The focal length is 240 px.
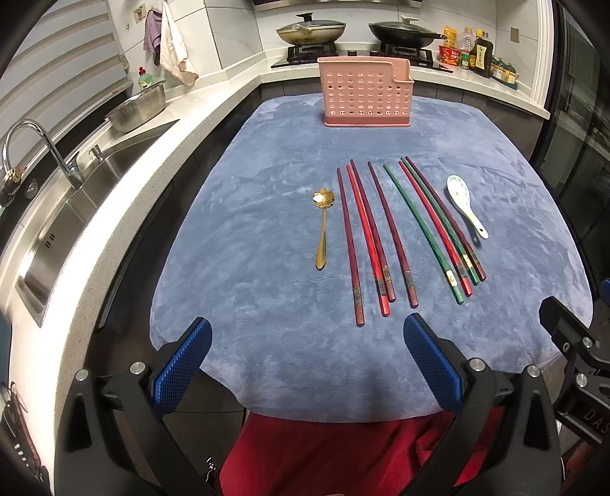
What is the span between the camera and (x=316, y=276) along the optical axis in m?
0.251

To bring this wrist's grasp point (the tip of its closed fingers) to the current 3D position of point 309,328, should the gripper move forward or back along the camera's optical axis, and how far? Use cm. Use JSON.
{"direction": "forward", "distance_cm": 9.0}

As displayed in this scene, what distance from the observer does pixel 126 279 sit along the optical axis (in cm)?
27.2

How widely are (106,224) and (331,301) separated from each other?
34.3 cm

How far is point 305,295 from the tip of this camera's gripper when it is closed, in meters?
0.111

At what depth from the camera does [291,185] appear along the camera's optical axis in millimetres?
341

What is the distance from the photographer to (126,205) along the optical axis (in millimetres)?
279

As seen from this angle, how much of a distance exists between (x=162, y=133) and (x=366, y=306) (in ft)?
1.919

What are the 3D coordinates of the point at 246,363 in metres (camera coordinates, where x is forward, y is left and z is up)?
(0.207, 0.058, -0.115)

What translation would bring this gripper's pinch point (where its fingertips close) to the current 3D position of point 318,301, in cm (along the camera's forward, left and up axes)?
(10.4, -1.3, -2.0)

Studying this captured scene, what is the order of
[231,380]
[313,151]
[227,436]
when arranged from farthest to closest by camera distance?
1. [227,436]
2. [313,151]
3. [231,380]

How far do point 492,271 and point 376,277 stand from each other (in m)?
0.152

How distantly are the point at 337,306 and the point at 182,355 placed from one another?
173mm

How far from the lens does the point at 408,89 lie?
1.143 ft

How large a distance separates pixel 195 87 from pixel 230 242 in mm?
853

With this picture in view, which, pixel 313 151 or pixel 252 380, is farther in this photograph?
pixel 313 151

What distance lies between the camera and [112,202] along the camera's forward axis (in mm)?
297

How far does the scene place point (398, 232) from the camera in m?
0.268

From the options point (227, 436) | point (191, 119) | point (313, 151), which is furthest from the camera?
point (227, 436)

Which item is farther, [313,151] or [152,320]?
[313,151]

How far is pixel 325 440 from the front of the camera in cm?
17.2

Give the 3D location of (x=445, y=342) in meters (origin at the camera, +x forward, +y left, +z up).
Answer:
(0.077, -0.057, -0.039)

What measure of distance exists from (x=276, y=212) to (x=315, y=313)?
0.150m

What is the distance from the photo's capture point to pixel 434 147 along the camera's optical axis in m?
0.365

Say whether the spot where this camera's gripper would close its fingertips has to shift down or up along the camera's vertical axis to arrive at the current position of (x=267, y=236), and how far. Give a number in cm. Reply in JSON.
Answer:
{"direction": "up", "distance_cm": 4.9}

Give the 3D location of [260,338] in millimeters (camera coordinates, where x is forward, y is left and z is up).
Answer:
(220, 45, -91)

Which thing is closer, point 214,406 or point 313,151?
point 313,151
